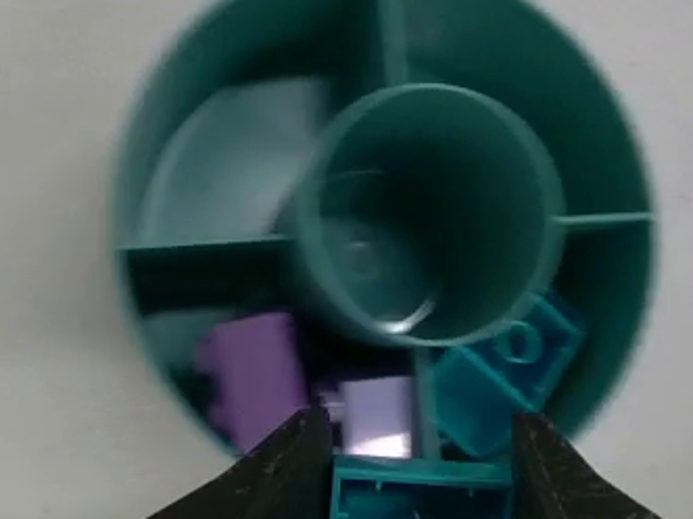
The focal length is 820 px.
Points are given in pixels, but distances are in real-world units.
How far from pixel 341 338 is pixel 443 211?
6.3 cm

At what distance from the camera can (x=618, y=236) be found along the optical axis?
0.785 ft

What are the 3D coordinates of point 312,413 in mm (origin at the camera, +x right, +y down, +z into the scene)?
(-6, 27, 145)

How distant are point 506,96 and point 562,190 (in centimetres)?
3.6

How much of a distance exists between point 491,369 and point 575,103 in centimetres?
8.5

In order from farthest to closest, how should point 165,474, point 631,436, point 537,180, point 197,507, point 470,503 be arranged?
point 631,436
point 165,474
point 537,180
point 470,503
point 197,507

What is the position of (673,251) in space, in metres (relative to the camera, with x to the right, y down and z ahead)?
(0.138, -0.004, 0.333)

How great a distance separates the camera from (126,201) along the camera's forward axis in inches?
8.48

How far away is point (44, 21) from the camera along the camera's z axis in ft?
0.981

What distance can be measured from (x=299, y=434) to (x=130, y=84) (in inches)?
8.06

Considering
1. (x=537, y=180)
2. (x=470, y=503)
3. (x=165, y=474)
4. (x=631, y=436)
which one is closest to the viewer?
(x=470, y=503)

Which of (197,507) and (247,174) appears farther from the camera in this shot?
(247,174)

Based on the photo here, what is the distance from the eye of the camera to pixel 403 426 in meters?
0.219

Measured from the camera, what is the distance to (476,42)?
0.254m

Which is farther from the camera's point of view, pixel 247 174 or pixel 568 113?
pixel 247 174

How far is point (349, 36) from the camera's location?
259 mm

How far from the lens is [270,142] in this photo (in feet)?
0.956

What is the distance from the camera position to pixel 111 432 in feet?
0.936

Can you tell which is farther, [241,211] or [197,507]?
[241,211]

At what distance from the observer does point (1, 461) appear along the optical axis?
0.912ft

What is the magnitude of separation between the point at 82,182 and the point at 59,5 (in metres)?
0.061

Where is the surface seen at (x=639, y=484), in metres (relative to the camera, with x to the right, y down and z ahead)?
(0.121, 0.092, 0.318)

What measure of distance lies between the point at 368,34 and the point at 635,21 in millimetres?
160
